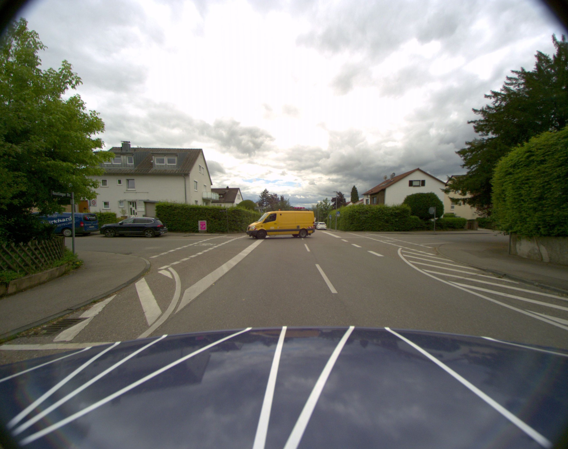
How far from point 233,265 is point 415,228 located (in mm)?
26811

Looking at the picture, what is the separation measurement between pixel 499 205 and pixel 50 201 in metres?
18.8

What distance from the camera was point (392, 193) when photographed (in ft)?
110

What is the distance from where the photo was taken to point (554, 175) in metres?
6.41

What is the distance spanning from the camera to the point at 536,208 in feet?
23.5

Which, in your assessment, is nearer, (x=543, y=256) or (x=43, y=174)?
(x=43, y=174)

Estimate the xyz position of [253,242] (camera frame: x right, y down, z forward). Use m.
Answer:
(-2.38, 1.18, 15.18)

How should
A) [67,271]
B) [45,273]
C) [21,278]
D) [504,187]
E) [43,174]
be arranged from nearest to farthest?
1. [21,278]
2. [45,273]
3. [43,174]
4. [67,271]
5. [504,187]

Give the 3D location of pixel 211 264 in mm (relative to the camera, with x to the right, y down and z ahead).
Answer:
(-3043, 1576, 8224)

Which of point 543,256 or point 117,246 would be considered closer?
point 543,256

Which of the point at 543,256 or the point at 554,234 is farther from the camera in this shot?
the point at 543,256

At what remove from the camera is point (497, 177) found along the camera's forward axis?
9177 mm

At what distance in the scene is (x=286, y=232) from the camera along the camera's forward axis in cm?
1671

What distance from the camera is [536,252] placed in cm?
773

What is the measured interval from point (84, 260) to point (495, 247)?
24.8 m

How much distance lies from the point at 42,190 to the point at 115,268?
3492 millimetres

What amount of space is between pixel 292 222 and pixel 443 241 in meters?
14.0

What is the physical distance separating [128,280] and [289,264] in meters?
5.45

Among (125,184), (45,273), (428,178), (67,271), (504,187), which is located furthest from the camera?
(428,178)

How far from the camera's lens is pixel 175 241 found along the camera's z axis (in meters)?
15.2

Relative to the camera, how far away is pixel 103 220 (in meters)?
19.3

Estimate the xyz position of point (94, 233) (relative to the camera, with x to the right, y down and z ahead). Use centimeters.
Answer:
(-1579, 54, 1654)

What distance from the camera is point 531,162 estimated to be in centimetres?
723
